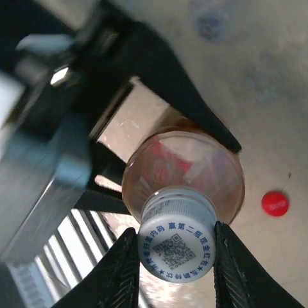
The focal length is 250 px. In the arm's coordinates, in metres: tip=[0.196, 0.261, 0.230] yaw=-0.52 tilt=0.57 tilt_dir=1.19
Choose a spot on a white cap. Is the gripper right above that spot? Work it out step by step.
White cap: at (176, 242)
Going straight down, the gripper lands at: (178, 238)
Error right in the image ≈ 0.000 m
Error up in the image ≈ 0.001 m
Image right, in the arm's axes = (cos(yaw), sin(yaw)) = (cos(-0.52), sin(-0.52)) = (0.868, -0.497)
Image up, in the arm's axes = (-sin(yaw), cos(yaw)) = (0.497, 0.868)
Move = error right × image right + error up × image up = 0.000 × (0.868, -0.497) + 0.001 × (0.497, 0.868) = (0.000, 0.001) m
Goal = tip + move = (0.196, 0.261) + (0.000, 0.001) = (0.196, 0.262) m
Distance to move = √(0.000² + 0.001²) = 0.001 m
Lined up (within 0.02 m)? 0.001 < 0.02, so yes
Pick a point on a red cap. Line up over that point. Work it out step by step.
Red cap: at (274, 203)
Going straight down, the gripper lands at: (178, 238)
Error right in the image ≈ 0.093 m
Error up in the image ≈ -0.012 m (as if seen from straight overhead; perspective puts the point's pixel above the landing spot)
Image right, in the arm's axes = (cos(yaw), sin(yaw)) = (cos(-0.52), sin(-0.52)) = (0.868, -0.497)
Image up, in the arm's axes = (-sin(yaw), cos(yaw)) = (0.497, 0.868)
Move = error right × image right + error up × image up = 0.093 × (0.868, -0.497) + (-0.012) × (0.497, 0.868) = (0.075, -0.057) m
Goal = tip + move = (0.196, 0.261) + (0.075, -0.057) = (0.271, 0.204) m
Distance to move = √(0.075² + (-0.057)²) = 0.094 m
Lined up already (within 0.02 m)? 0.094 ≥ 0.02, so no
